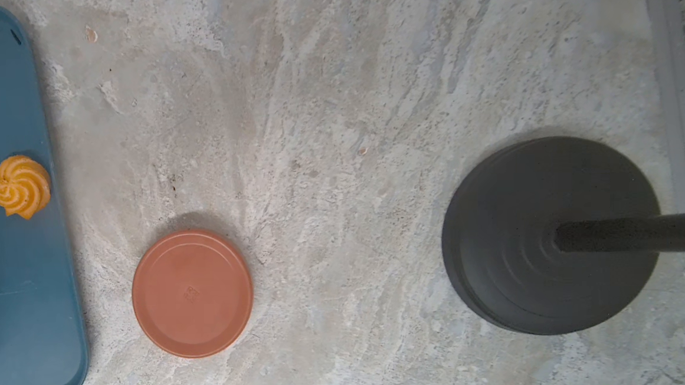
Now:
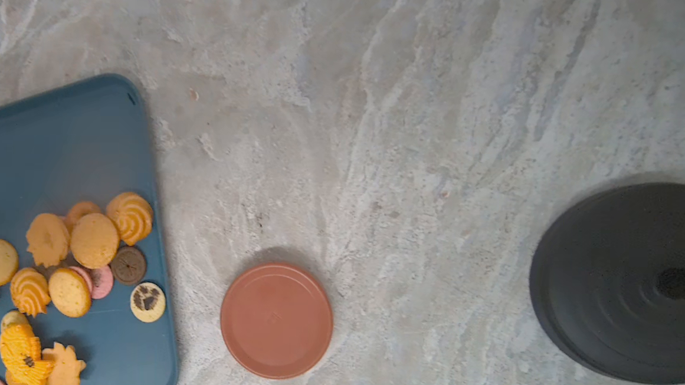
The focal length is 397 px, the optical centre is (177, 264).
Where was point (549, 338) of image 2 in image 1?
[458, 296]
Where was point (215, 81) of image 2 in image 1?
[116, 18]
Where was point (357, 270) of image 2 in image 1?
[276, 235]
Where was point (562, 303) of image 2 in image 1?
[472, 260]
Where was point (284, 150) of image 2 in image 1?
[197, 102]
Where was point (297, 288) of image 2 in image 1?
[214, 257]
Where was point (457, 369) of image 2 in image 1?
[375, 333]
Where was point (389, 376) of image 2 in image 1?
[310, 344]
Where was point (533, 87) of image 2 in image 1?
[448, 35]
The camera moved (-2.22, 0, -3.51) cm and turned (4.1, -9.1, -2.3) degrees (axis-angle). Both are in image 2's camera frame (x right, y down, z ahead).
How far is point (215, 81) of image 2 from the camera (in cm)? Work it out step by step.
In image 1: (116, 18)
Lens distortion: small, but non-square pixels can throw off triangulation
Estimated depth ≈ 32.7 cm
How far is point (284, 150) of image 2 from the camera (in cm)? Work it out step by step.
In image 1: (197, 102)
Lens distortion: small, but non-square pixels can throw off triangulation
Estimated depth ≈ 31.1 cm
